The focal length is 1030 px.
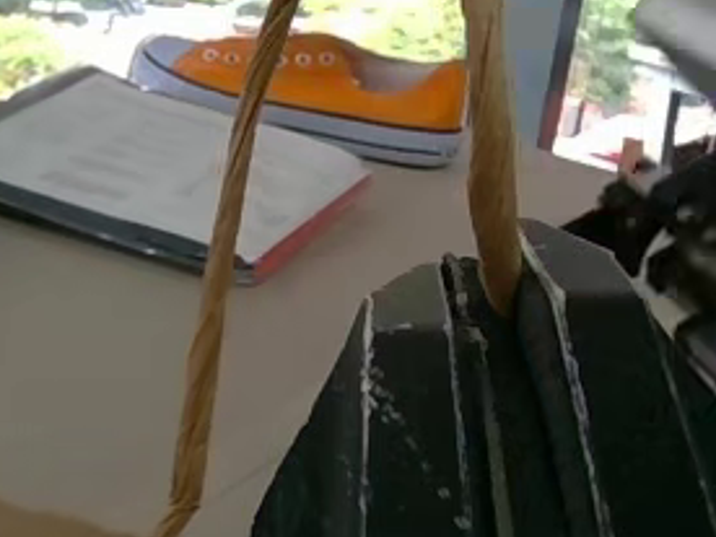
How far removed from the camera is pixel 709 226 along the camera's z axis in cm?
23.1

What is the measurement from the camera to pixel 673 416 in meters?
0.066

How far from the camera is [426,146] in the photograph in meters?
0.721

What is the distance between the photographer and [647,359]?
69 millimetres

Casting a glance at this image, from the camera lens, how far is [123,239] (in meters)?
0.530

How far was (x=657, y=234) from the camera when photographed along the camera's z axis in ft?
0.836

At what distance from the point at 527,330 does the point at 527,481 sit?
0.013 meters

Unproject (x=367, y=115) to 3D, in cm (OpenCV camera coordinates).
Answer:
(0.7, -11.0, 72.9)

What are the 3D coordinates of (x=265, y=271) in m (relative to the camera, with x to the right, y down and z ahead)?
(-0.046, 0.001, 0.517)

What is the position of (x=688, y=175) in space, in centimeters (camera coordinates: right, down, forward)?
(8.0, -2.3, 24.6)

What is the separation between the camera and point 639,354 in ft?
0.229

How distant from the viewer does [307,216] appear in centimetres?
54.8

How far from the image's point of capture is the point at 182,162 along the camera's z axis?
23.07 inches
